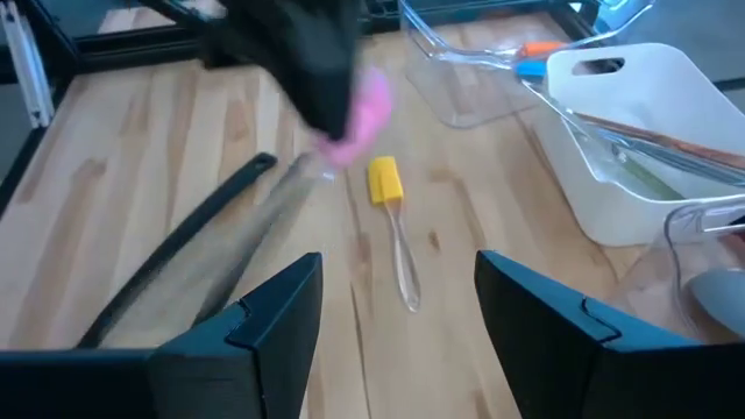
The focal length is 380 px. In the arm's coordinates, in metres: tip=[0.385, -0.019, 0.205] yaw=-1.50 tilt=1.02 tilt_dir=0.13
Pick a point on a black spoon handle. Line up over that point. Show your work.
Black spoon handle: pixel (181, 236)
Going straight down, the gripper lands at: (413, 409)
Offset right in the picture ≈ -0.206 m
Offset up in the picture ≈ 0.141 m
Picture right, in the arm's axes = (cos(yaw), sin(yaw)) = (cos(-1.50), sin(-1.50)) = (0.071, -0.997)
Picture up, in the arm's axes = (-sin(yaw), cos(yaw)) = (0.997, 0.071)
Move = offset right × picture right + offset up × picture up = -0.206 × (0.071, -0.997) + 0.141 × (0.997, 0.071) = (0.126, 0.215) m
New position = tip + move = (0.385, -0.019) + (0.126, 0.215) = (0.511, 0.196) m
Length of the move = √(0.126² + 0.215²) = 0.249 m
Lined up to begin with (within 0.02 m)? 0.249 ≥ 0.02, so no
